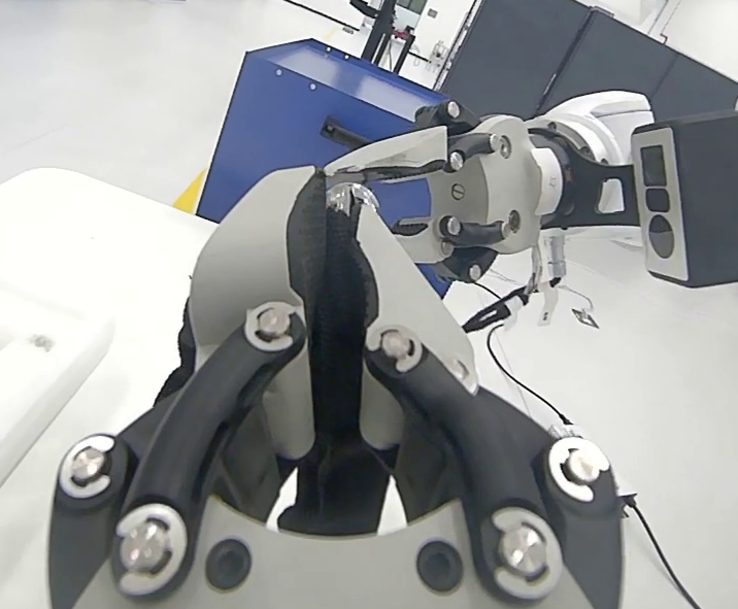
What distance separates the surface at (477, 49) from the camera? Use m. ~3.650 m
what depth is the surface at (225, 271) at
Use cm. ~9.7 cm
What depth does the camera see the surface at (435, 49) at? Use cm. ~572.2 cm
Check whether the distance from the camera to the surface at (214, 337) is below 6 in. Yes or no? yes
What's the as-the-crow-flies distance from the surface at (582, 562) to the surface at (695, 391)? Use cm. ~289.0 cm
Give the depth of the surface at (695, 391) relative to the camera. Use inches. ~98.0 in
